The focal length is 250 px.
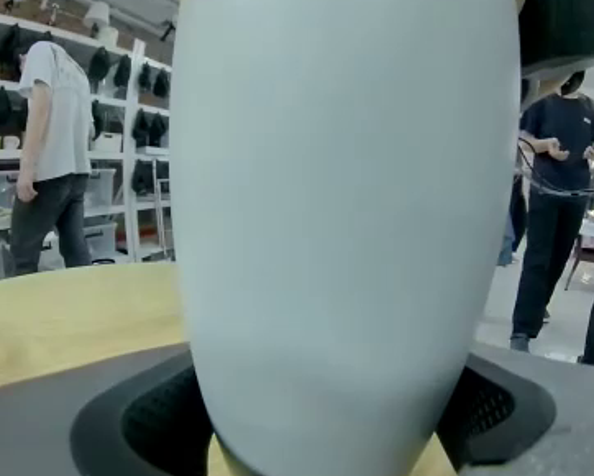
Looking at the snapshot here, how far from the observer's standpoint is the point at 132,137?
5.836 ft

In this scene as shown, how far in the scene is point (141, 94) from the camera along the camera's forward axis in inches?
70.16

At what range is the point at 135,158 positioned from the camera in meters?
1.852

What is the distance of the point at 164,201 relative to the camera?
2.178 metres

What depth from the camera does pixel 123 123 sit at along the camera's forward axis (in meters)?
1.707

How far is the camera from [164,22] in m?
1.972

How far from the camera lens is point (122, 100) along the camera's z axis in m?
1.608

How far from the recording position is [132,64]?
1579 millimetres

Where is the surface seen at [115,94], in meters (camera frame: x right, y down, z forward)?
(-1.470, -1.086, 1.580)

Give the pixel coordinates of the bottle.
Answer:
(343, 119)
